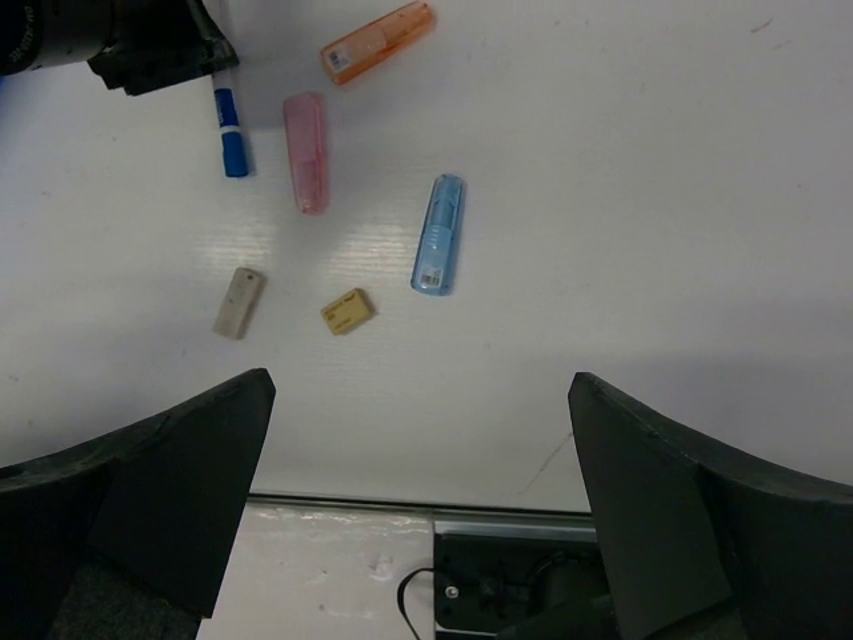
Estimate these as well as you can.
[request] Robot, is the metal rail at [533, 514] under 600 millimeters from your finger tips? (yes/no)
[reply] Yes
